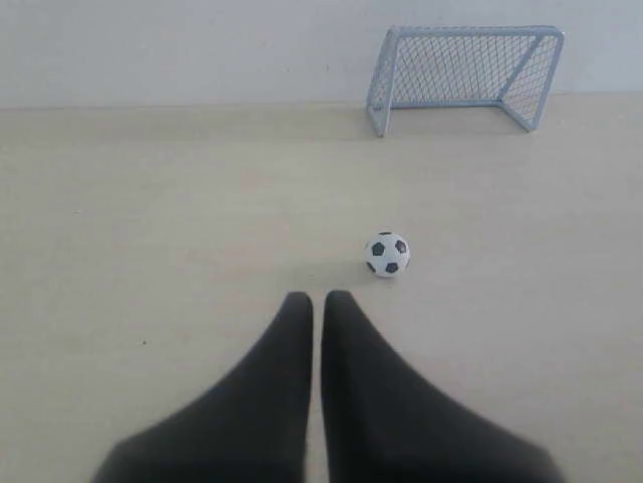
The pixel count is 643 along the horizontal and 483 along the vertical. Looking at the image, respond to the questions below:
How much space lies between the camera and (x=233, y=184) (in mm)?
506

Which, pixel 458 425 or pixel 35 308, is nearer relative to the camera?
pixel 458 425

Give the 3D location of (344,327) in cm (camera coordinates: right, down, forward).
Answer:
(0.5, 2.1, 9.5)

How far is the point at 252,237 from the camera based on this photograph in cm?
43.3

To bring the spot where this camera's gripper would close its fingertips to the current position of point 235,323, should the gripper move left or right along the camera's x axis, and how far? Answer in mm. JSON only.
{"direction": "left", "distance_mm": 61}

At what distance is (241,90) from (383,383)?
63.1 cm

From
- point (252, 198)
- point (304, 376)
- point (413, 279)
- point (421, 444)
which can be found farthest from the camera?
point (252, 198)

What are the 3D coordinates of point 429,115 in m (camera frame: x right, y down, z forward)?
(0.148, -0.140, 0.668)

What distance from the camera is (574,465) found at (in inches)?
10.79

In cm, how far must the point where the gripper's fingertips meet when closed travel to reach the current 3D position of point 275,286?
26.8

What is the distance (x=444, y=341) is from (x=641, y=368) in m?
0.127

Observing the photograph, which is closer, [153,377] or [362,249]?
[153,377]

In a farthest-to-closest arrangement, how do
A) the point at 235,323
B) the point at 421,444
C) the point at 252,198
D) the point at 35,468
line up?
the point at 252,198, the point at 235,323, the point at 35,468, the point at 421,444

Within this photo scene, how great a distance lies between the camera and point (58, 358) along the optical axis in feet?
1.059

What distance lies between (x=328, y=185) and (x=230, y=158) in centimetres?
12.0

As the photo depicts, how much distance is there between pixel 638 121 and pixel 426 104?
0.279 meters

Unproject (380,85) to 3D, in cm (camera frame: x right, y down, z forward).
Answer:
(7.7, -17.1, 63.2)

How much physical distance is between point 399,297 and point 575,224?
0.204 meters

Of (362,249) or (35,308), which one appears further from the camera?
(362,249)

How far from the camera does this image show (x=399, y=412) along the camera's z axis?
6.6cm

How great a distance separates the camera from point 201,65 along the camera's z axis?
0.634m

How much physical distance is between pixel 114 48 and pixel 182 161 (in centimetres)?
18.6

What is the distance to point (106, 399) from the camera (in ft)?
0.985

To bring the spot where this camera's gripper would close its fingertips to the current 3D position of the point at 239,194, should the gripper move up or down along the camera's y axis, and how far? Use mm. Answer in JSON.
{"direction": "up", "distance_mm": 56}

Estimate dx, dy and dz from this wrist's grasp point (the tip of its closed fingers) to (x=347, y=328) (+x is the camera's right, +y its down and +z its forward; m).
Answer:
(0.004, -0.011, -0.025)

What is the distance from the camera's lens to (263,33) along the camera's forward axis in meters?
0.622

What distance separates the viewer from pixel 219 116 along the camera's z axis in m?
0.642
